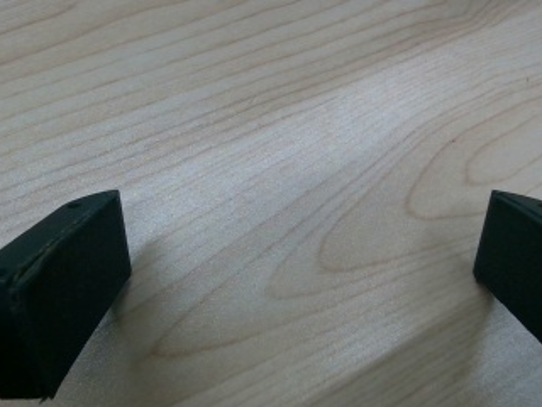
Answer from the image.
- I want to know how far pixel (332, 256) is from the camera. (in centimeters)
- ~11.6 cm
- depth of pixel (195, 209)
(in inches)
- ~4.8 in
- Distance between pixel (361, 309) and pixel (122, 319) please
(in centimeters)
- ~7.0 cm
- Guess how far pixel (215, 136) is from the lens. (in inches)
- ~5.3 in
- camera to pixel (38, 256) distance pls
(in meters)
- ~0.064 m
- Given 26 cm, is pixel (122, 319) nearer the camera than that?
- Yes
